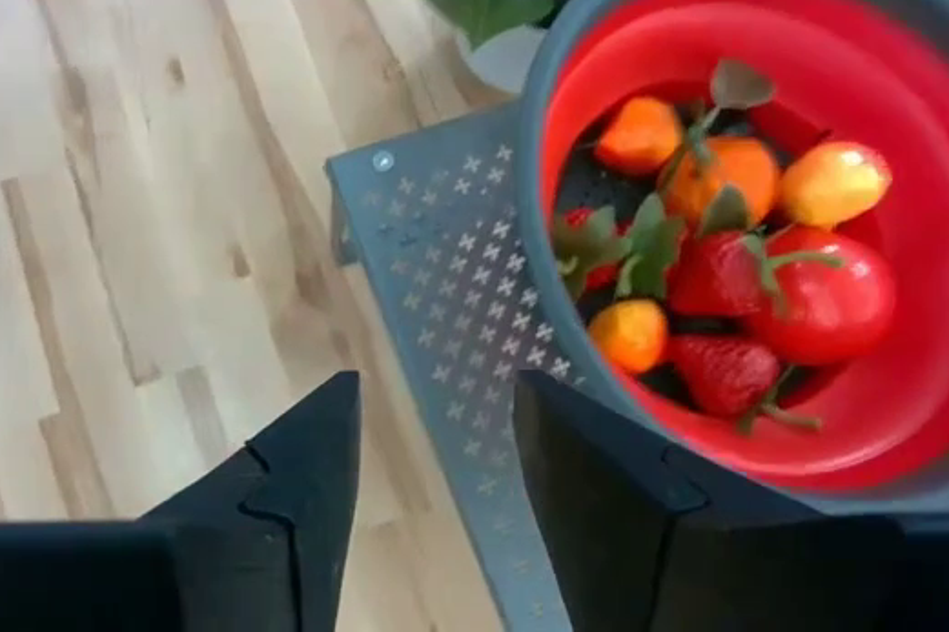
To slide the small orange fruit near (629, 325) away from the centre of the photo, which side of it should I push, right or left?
Left
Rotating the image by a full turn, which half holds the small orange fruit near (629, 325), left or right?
Right
